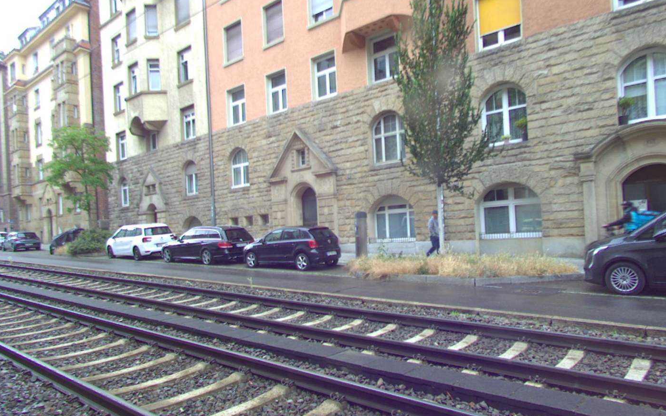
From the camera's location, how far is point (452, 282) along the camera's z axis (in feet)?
38.2

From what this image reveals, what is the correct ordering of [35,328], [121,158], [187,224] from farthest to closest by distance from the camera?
[121,158] → [187,224] → [35,328]

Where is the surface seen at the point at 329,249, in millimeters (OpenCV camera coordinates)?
(-131, 1333, 15617)

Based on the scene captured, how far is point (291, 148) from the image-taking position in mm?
22077

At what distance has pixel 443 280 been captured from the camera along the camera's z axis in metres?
11.8

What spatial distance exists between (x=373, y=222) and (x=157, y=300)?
34.9ft

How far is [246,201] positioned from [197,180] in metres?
5.59

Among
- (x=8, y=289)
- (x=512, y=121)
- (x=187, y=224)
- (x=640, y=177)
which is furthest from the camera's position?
(x=187, y=224)

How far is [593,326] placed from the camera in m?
13.6

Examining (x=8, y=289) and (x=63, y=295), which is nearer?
(x=63, y=295)

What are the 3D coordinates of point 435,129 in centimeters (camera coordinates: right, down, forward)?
(278, -207, 1300)

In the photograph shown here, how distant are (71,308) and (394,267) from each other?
7.75m

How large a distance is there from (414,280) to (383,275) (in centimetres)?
95

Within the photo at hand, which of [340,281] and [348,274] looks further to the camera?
[348,274]

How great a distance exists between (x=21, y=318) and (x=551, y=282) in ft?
37.2

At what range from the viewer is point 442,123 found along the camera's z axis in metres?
13.6

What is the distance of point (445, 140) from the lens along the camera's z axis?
1335 centimetres

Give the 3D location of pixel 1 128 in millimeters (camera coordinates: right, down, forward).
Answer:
(-35560, -8301, 51362)

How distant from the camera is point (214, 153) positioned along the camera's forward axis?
1034 inches

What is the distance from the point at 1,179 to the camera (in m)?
51.3

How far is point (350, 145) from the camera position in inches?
785

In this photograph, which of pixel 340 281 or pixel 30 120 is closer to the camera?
pixel 340 281

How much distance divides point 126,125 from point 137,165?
10.2 ft
